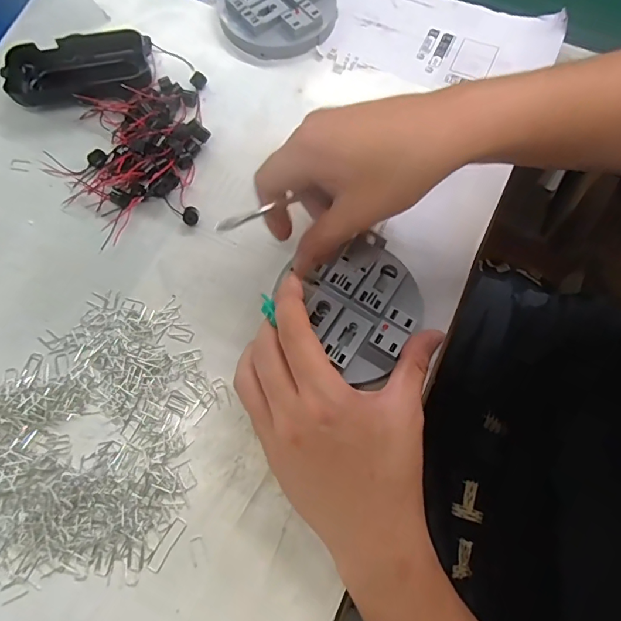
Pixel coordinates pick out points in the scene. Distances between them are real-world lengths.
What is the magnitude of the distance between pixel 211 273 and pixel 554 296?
1.224 feet

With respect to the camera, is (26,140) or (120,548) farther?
(26,140)

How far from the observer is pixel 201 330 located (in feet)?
1.089

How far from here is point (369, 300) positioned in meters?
0.314

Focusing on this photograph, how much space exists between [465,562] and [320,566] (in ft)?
0.560

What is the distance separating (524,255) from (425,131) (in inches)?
23.99

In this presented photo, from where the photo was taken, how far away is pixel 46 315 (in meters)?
0.333

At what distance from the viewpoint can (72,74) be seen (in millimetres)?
381

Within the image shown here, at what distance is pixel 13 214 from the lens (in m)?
0.353

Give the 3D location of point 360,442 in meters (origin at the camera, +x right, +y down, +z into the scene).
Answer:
(0.026, 0.069, 0.247)

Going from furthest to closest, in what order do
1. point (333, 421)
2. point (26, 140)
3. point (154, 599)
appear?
1. point (26, 140)
2. point (154, 599)
3. point (333, 421)

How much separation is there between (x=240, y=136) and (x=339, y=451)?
26.1 cm

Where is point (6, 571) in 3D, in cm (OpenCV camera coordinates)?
(-18.3, 15.7, 28.6)

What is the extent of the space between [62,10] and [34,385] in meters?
0.336

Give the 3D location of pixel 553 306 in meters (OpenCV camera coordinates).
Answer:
(0.255, -0.005, 0.482)

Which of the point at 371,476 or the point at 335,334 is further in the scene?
the point at 335,334

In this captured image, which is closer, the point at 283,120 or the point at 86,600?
the point at 86,600

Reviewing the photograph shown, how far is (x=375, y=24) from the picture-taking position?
0.406 metres

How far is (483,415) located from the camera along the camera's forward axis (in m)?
0.418

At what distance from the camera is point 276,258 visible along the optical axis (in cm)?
34.3

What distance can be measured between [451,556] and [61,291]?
1.232ft

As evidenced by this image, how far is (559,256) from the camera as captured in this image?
2.523 ft

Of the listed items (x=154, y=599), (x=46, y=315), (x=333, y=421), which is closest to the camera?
(x=333, y=421)
